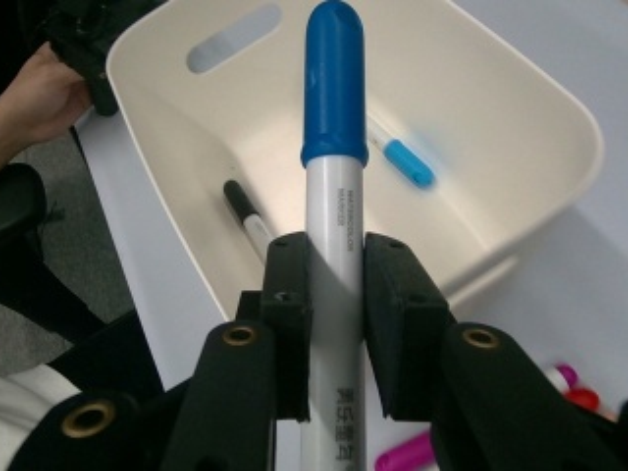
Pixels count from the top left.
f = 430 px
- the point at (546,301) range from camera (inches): 11.7
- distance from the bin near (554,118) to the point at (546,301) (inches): 5.6
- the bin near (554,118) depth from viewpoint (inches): 8.2
